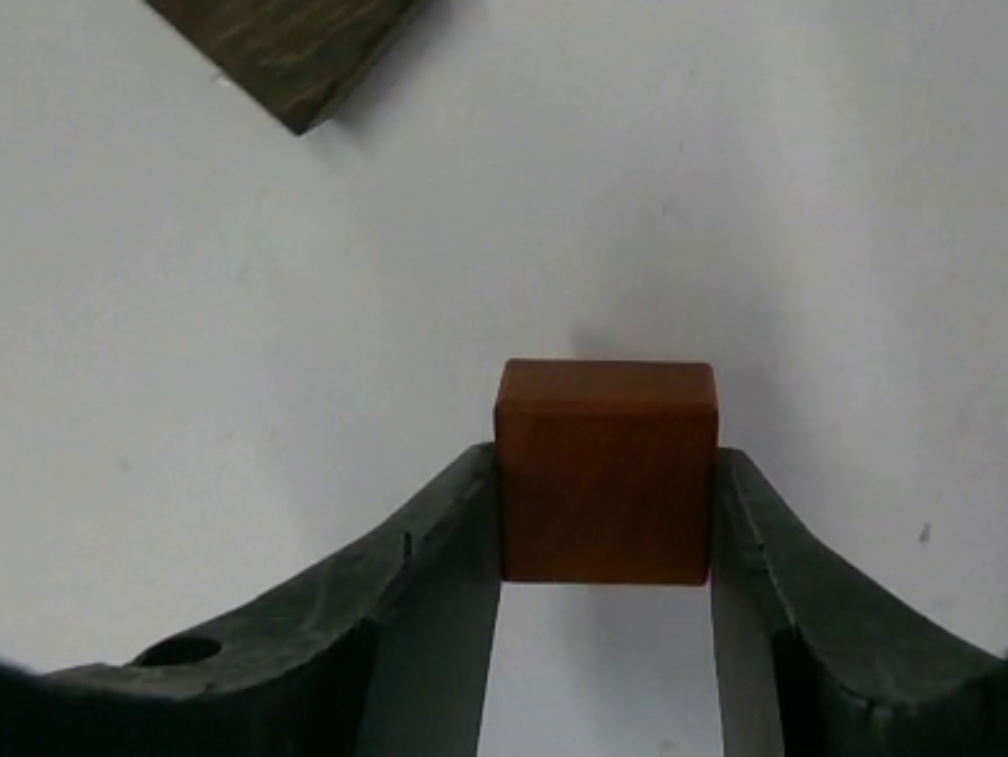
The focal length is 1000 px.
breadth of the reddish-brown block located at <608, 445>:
1.1 inches
